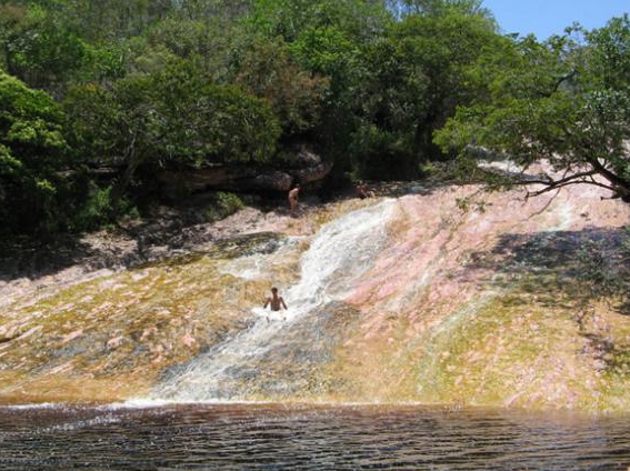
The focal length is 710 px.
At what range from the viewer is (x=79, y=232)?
34.0 meters

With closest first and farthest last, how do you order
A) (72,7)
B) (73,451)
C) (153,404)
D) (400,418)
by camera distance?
1. (73,451)
2. (400,418)
3. (153,404)
4. (72,7)

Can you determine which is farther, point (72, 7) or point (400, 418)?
point (72, 7)

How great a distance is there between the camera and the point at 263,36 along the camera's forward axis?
150 feet

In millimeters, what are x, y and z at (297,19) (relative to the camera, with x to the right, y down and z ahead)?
(-1177, -14336, 47435)

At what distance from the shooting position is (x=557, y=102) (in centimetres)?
2401

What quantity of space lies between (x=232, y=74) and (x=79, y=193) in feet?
40.0

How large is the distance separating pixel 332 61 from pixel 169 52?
34.7ft

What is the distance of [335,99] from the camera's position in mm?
41546

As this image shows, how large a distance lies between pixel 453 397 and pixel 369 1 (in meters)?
56.9

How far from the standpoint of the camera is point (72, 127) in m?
32.5

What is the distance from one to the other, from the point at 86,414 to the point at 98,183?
918 inches

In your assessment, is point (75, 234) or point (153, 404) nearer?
point (153, 404)

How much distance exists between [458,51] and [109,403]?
32.7m

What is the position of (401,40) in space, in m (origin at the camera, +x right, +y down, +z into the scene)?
(5.33, -11.99, 43.89)

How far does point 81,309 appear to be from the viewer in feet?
82.5

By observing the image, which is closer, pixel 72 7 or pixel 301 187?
pixel 301 187

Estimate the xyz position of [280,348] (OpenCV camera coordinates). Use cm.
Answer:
(-104, 341, 2145)

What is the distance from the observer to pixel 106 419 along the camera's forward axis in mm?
15509

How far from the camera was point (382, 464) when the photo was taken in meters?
10.5

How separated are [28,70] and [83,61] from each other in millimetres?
3421

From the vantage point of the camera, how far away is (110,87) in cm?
3794

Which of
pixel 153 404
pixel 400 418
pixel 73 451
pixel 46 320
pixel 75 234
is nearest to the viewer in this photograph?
pixel 73 451
